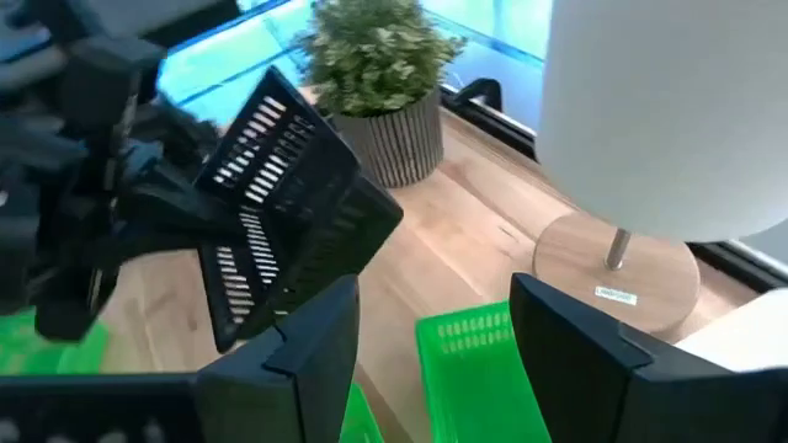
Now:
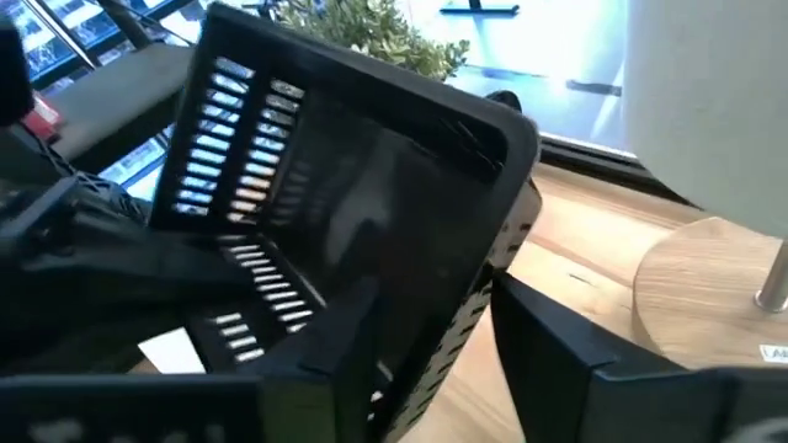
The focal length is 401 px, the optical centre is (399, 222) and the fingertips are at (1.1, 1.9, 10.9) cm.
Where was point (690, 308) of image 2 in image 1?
[564, 259]
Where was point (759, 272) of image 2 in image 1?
[607, 244]
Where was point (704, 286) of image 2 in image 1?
[577, 248]
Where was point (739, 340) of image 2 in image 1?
[586, 281]
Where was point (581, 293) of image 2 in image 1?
[504, 242]
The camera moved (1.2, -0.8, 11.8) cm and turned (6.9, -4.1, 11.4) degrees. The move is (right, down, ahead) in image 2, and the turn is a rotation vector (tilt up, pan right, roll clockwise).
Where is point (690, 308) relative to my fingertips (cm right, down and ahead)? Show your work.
In image 1: (564, 259)
Lens distortion: small
With the camera's turn undone = (564, 259) rotated by (-6.9, 4.1, -11.4) degrees = (610, 272)
Shift in x = 610 - 690 = -80 px
Pixels from centre = 610 - 399 = 211 px
Depth = (focal length * move right - pixels from centre * move ahead) / shift = (401 * 1.2 - 211 * 11.8) / (-80) = (481.2 - 2489.8) / (-80) = -2008.6 / (-80) = 25.1 cm
Right of the camera ~ 18.4 cm
Down from the camera ~ 5.4 cm
Offset = (right, down, depth) - fingertips = (18.4, 5.4, 25.1) - (1.1, 1.9, 10.9) = (17.3, 3.5, 14.2) cm
Would closing now pinch that exact spot? no
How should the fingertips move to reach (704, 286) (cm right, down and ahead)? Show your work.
In image 1: (577, 248)
Lens distortion: small
With the camera's turn undone = (577, 248) rotated by (-6.9, 4.1, -11.4) degrees = (621, 258)
Shift in x = 621 - 704 = -83 px
Pixels from centre = 621 - 399 = 222 px
Depth = (focal length * move right - pixels from centre * move ahead) / shift = (401 * 1.2 - 222 * 11.8) / (-83) = (481.2 - 2619.6) / (-83) = -2138.4 / (-83) = 25.8 cm
Right of the camera ~ 19.9 cm
Down from the camera ~ 4.1 cm
Offset = (right, down, depth) - fingertips = (19.9, 4.1, 25.8) - (1.1, 1.9, 10.9) = (18.8, 2.2, 14.9) cm
Would closing now pinch that exact spot? no
